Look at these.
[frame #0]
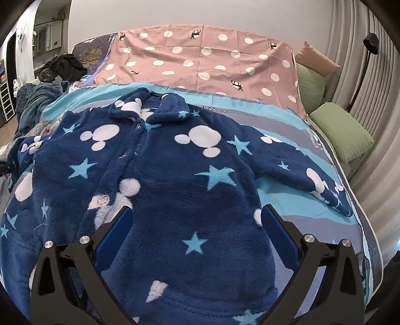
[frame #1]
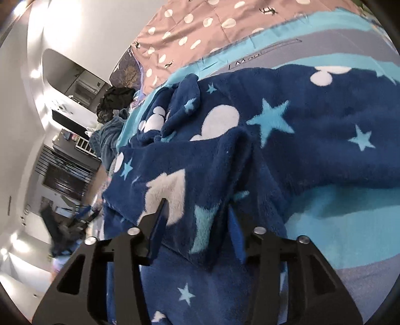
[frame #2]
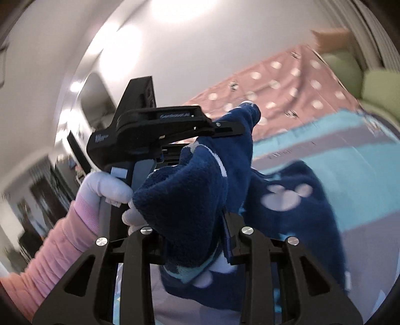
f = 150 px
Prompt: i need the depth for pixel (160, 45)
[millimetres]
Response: Looks like 1269 millimetres.

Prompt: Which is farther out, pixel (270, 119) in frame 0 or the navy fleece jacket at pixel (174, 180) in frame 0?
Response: Pixel (270, 119) in frame 0 is farther.

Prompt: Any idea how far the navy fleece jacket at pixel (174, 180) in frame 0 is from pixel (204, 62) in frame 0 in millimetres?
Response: Just about 937 millimetres.

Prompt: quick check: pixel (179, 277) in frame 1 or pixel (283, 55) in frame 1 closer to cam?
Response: Pixel (179, 277) in frame 1, I think.

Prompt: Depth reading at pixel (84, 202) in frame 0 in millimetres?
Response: Roughly 143 millimetres from the viewpoint.

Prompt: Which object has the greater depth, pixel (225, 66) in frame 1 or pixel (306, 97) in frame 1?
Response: Pixel (225, 66) in frame 1 is farther.

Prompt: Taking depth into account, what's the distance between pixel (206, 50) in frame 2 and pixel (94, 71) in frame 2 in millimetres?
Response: roughly 1979 millimetres

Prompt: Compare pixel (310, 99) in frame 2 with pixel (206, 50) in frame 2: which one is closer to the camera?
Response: Pixel (310, 99) in frame 2.

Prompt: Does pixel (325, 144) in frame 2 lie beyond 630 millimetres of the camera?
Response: no

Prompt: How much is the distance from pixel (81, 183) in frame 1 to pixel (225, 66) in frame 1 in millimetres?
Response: They're about 4921 millimetres apart.

